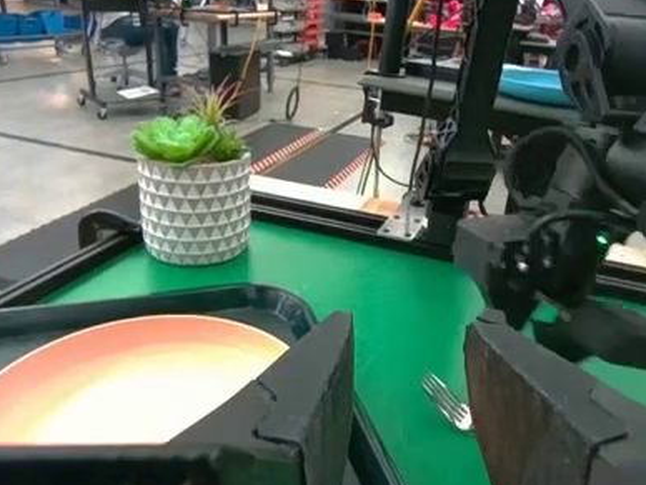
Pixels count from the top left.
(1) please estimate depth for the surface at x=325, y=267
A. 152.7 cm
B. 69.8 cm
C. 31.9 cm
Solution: B.
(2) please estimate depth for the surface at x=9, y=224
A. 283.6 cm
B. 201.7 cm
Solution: A.
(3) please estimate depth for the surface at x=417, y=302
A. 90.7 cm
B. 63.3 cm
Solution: B.
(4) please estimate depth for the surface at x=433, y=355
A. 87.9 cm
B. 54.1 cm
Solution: B.
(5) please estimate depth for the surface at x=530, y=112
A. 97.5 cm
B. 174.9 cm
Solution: A.
